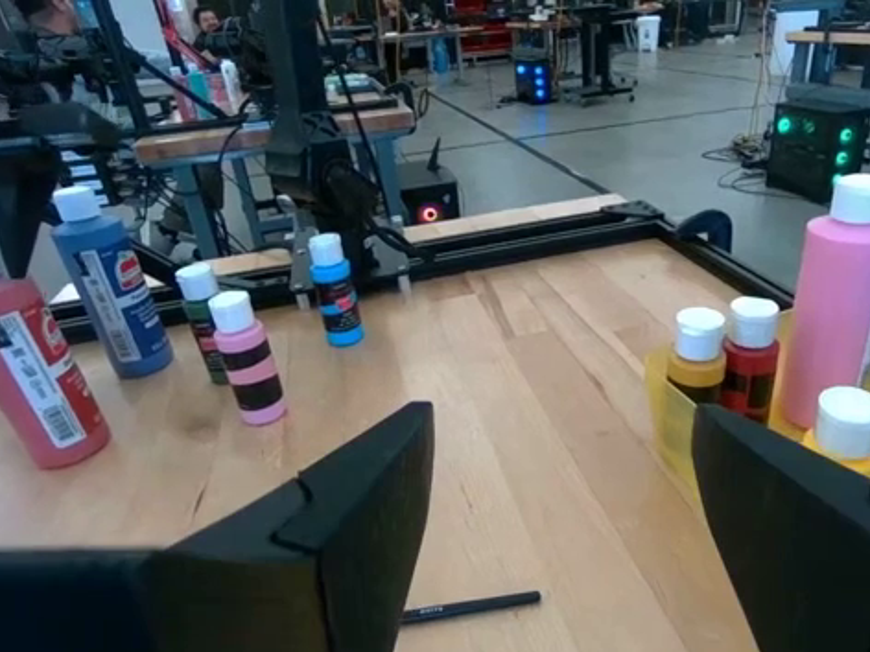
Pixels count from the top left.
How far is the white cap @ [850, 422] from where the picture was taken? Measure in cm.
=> 25.7 cm
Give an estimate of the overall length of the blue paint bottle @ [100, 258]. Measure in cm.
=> 16.4 cm
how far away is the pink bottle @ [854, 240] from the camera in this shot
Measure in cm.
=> 33.1 cm
